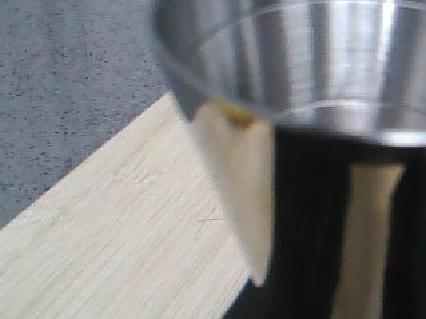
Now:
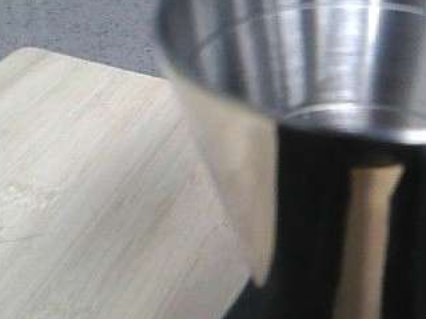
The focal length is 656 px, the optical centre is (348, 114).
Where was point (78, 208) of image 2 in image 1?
hidden
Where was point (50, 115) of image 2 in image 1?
hidden
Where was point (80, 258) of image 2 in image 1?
hidden
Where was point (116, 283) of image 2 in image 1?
hidden
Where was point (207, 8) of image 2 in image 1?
moved
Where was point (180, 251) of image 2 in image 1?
hidden
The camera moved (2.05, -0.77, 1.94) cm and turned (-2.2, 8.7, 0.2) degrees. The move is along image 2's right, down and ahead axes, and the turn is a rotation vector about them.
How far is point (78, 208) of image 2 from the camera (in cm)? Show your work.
In image 1: hidden, so can't triangulate
Estimated depth ≈ 25.1 cm
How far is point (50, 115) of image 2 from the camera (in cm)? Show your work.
In image 1: hidden, so can't triangulate
Estimated depth ≈ 29.5 cm
